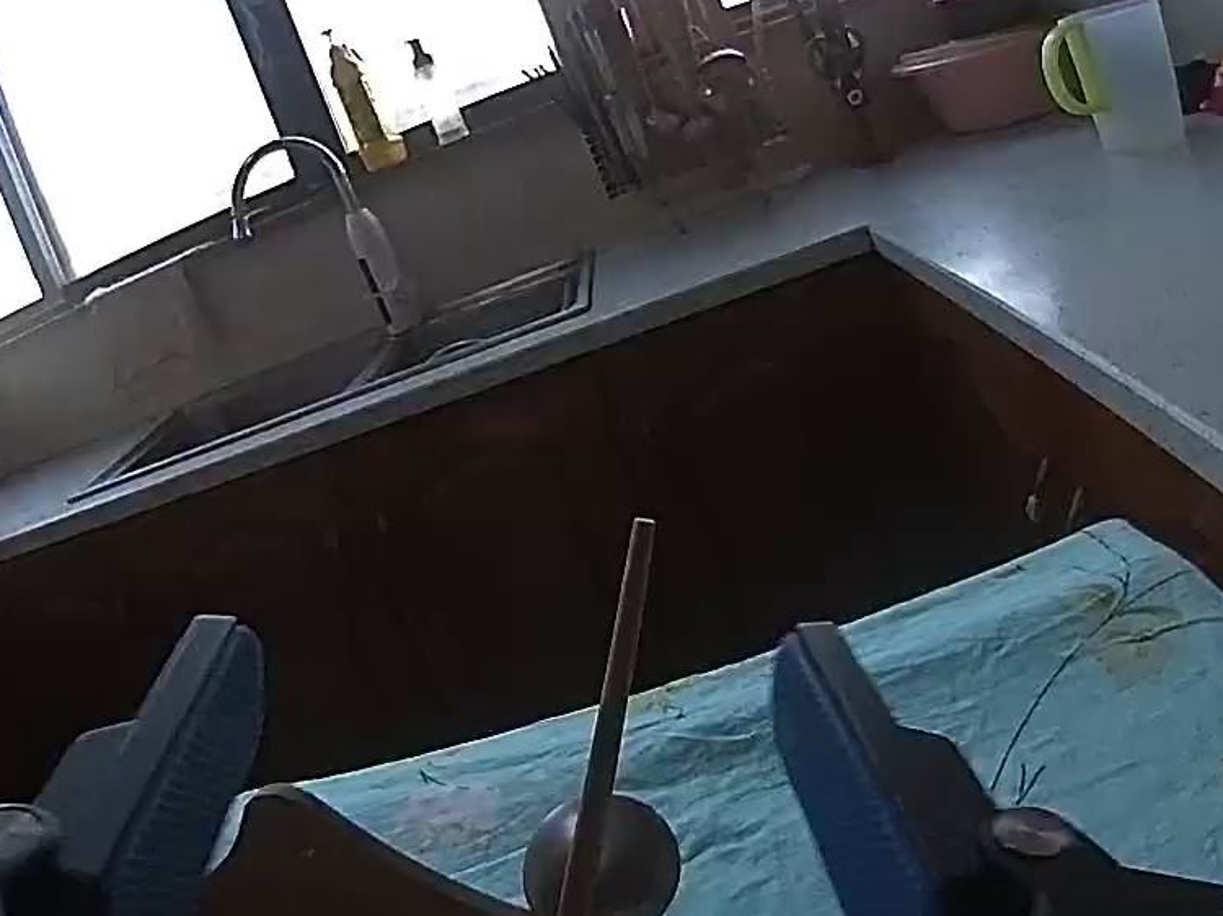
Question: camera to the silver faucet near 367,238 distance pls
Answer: roughly 61.8 inches

